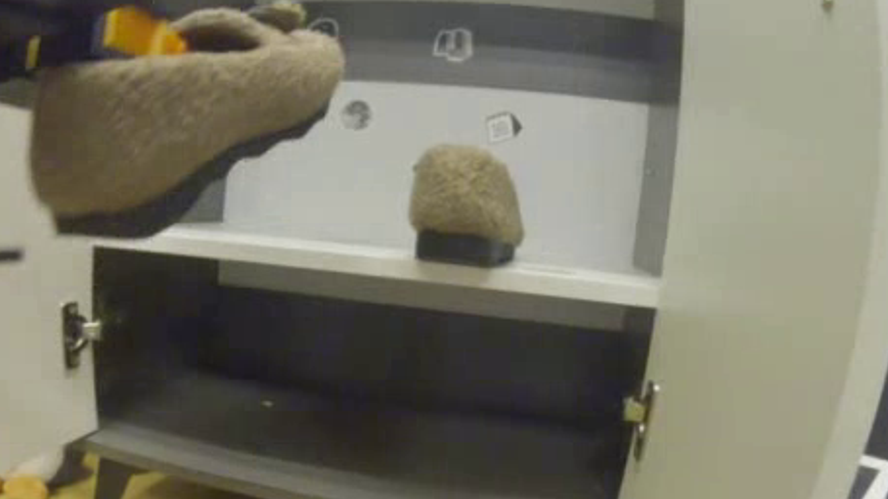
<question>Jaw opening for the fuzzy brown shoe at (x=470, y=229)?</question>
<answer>6.9cm</answer>
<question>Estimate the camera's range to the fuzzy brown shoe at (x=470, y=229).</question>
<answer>39.8cm</answer>
